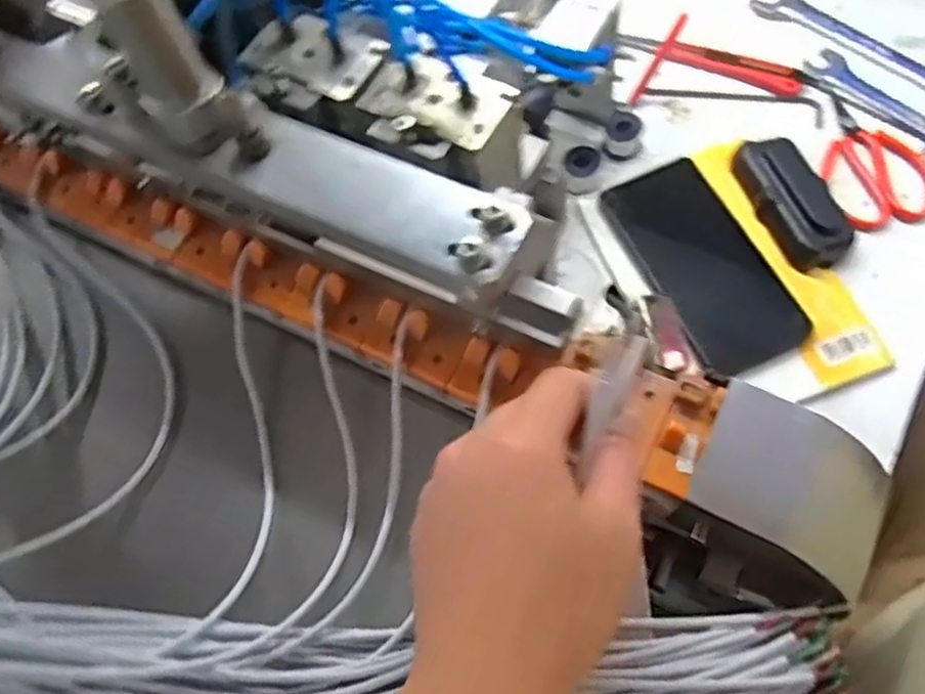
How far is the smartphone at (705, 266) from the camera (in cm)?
52.7
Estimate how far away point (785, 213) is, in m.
0.52
